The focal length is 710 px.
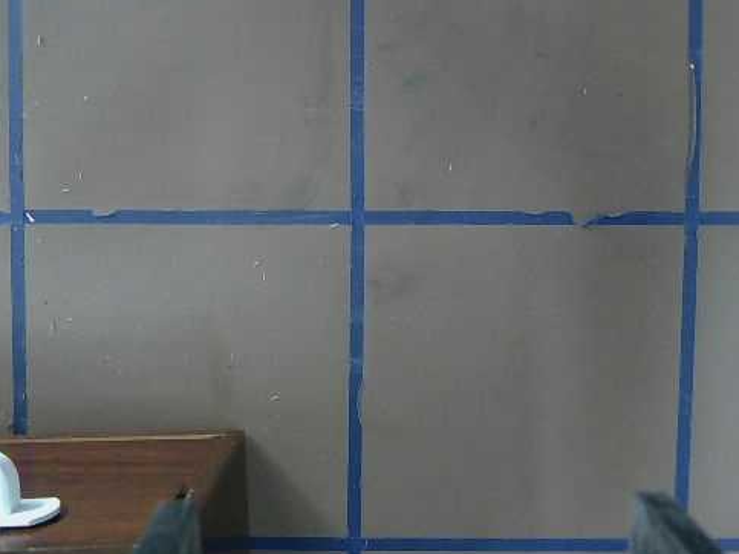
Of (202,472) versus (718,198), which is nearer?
(202,472)

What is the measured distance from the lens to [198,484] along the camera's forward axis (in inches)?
16.98

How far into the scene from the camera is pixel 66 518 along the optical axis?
39.0 centimetres

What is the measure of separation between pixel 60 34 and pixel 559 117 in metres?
0.36

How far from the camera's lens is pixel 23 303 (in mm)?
509

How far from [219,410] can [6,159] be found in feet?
0.77

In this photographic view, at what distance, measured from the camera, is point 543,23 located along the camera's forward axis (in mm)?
497

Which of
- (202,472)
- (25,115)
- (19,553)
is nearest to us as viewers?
(19,553)

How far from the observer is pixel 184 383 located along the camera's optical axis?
0.52 meters

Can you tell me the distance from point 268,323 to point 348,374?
0.07 meters

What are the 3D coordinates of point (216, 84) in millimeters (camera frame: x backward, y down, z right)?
(-498, -136, -108)

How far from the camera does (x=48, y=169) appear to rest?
1.644 ft

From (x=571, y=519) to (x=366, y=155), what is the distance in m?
0.30

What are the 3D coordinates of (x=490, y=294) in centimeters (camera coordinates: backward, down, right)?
(-51.2, 1.3, 8.7)

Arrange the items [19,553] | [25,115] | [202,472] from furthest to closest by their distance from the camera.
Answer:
[25,115], [202,472], [19,553]

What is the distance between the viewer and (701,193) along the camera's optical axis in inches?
20.00

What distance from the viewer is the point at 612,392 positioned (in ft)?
1.70

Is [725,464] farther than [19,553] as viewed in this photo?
Yes

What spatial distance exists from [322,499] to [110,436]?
15.9 cm

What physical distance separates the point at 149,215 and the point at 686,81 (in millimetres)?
392

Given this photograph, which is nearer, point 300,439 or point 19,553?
point 19,553

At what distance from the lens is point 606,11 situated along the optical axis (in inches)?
19.54

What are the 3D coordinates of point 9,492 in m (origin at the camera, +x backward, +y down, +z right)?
(-0.388, 0.118, -0.197)
